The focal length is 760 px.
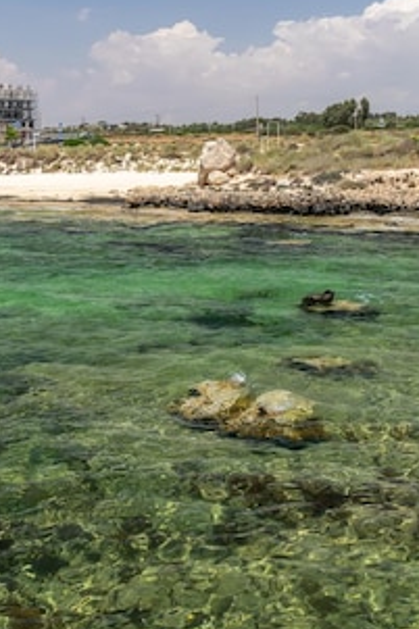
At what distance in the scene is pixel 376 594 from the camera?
7341mm

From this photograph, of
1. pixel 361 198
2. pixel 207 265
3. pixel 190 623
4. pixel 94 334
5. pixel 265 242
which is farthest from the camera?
pixel 361 198

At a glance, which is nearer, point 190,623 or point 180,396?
point 190,623

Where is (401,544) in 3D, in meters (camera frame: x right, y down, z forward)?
(1.93, 2.30, 8.23)

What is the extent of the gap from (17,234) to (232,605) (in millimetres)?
30575

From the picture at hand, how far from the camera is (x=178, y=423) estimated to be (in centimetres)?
1149

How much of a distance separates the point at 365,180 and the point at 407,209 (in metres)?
12.2

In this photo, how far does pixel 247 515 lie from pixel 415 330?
10077mm

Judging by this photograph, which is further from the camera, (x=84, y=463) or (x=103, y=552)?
(x=84, y=463)

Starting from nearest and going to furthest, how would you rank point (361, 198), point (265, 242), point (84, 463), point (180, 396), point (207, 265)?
point (84, 463)
point (180, 396)
point (207, 265)
point (265, 242)
point (361, 198)

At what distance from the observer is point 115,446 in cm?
1060

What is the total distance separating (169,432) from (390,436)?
10.2 feet

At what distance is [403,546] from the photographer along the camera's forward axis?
819 centimetres

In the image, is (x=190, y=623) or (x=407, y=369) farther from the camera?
(x=407, y=369)

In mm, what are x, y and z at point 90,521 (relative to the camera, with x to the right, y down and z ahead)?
(-1311, 2241, 8601)

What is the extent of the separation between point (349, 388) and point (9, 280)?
554 inches

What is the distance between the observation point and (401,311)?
1964 cm

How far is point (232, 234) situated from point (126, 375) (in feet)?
74.2

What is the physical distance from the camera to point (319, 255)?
96.7ft

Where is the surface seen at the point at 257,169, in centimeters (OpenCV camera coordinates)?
(395, -1202, 6257)

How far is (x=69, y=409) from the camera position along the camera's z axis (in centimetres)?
1209

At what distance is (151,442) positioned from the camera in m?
10.8

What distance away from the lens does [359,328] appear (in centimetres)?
1779
